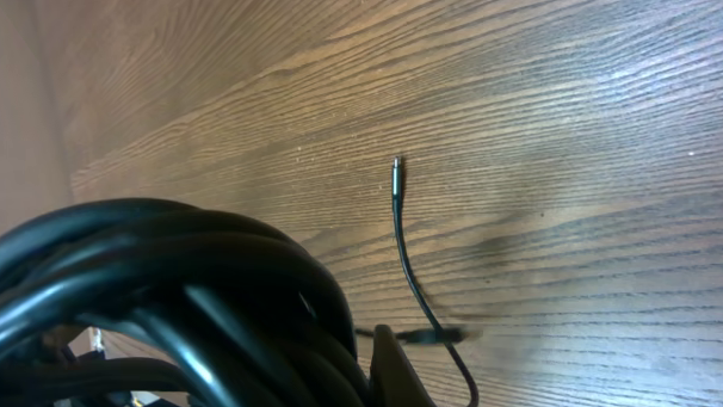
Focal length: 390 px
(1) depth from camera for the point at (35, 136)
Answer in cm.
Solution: It's roughly 78.5 cm from the lens.
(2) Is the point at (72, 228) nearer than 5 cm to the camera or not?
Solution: No.
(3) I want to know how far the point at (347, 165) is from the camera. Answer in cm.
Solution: The point at (347, 165) sits about 33.3 cm away.
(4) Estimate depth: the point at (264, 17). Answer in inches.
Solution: 14.7 in.
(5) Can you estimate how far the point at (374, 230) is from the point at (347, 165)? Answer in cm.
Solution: Best guess: 6.0 cm.
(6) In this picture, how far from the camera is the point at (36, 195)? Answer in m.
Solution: Looks like 0.778 m.
